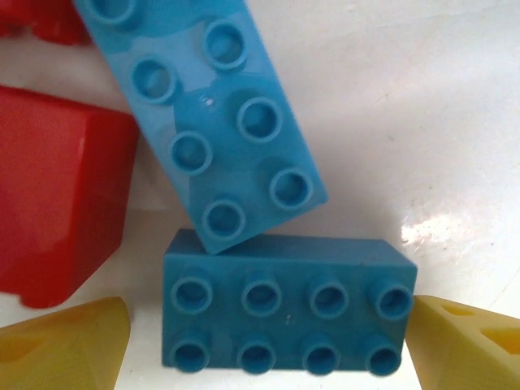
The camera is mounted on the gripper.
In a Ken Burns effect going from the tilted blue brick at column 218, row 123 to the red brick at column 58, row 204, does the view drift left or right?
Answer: Left.
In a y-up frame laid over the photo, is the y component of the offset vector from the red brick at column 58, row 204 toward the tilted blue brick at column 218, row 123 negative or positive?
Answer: Positive.
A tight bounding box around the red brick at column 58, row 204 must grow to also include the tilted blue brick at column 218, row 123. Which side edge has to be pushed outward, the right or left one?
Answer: Right.
